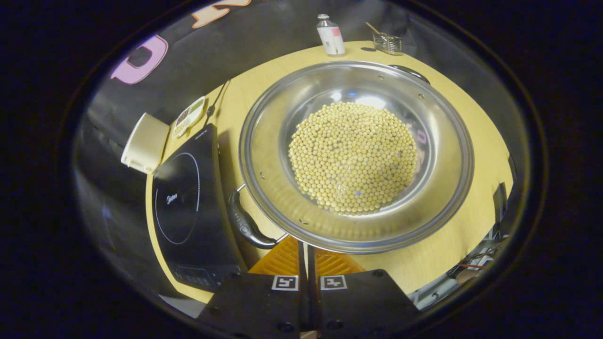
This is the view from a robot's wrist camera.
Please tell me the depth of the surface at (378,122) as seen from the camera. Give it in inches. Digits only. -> 7.7
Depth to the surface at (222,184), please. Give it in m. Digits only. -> 0.251
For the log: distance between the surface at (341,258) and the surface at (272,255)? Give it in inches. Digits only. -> 2.1
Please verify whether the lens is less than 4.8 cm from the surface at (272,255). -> No.
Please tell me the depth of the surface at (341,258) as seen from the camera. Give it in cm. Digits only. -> 9.4
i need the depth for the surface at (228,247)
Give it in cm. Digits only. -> 16.4
